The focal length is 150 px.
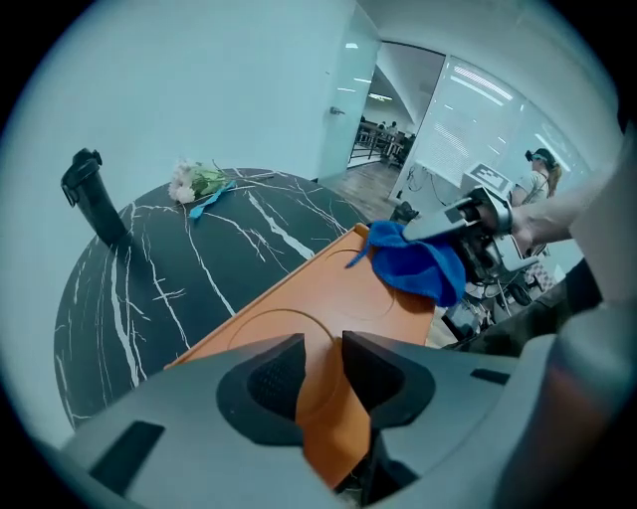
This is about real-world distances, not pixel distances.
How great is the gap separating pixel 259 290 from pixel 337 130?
2228 millimetres

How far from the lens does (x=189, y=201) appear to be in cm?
28.9

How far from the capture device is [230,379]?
4.2 cm

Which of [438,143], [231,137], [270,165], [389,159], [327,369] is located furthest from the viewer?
[389,159]

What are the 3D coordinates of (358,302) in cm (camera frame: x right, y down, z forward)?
(3.4, 4.1, 12.8)

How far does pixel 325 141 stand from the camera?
1.594 meters

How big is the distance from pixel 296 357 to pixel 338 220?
0.974 ft

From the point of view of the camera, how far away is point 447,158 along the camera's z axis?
1.438 meters

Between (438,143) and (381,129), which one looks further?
(381,129)

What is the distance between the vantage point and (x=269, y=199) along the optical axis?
0.347 m

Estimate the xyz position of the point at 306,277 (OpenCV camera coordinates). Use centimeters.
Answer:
(-1.3, 1.9, 13.2)

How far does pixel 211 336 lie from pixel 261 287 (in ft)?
0.356

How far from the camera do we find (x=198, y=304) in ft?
0.535

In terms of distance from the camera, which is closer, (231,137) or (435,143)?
(231,137)

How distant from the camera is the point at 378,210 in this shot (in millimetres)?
1928

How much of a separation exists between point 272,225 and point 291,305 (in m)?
0.209

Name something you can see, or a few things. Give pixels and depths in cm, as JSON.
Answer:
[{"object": "box", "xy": [299, 308], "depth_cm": 11.9}]

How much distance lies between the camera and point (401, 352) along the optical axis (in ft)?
0.200
